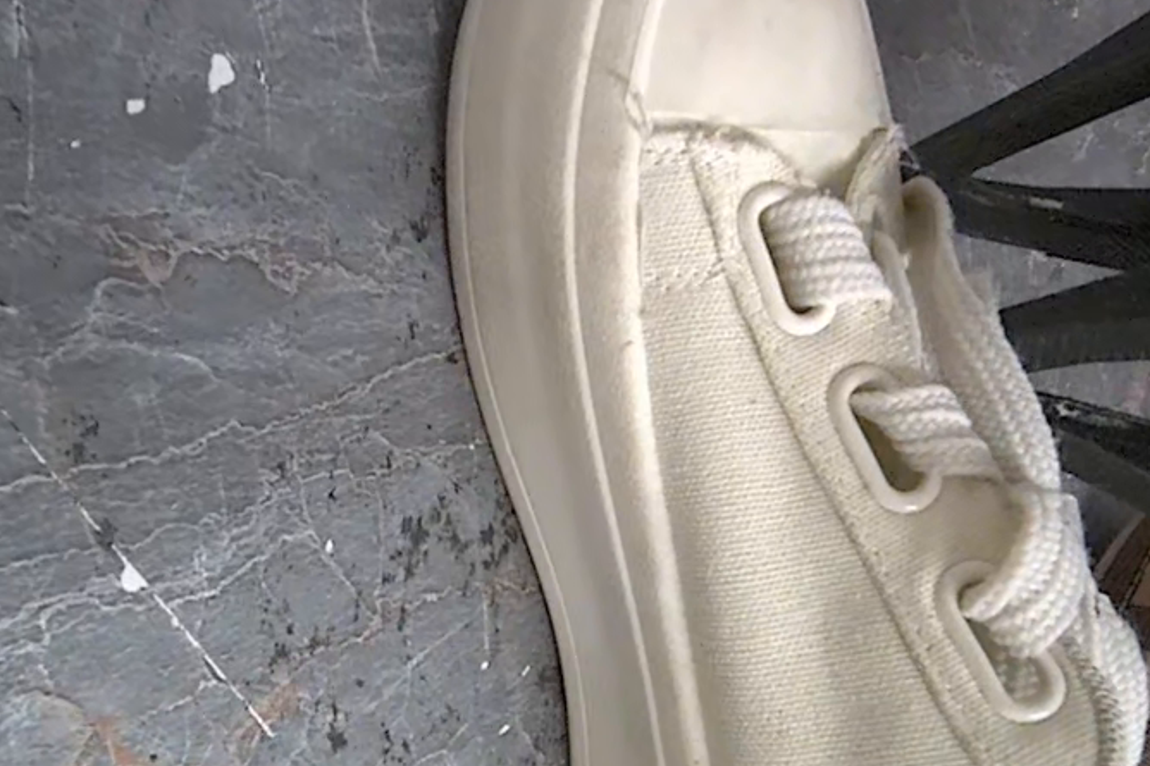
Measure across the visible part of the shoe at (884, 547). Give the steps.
Real size ≈ 9.1 cm
Edge pixels: (549, 604), (1077, 515)
Size in pixels = √((1077 − 549)² + (604 − 515)²) = 535 px
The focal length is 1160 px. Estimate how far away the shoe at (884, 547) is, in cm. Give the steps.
Distance from the camera = focal length × real size ÷ size in pixels = 1160 × 9.1 ÷ 535 = 19.7 cm
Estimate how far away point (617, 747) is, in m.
0.22
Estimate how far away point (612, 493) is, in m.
0.20
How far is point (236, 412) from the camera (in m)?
0.19
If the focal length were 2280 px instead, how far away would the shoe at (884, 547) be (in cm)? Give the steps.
Distance from the camera = focal length × real size ÷ size in pixels = 2280 × 9.1 ÷ 535 = 38.8 cm
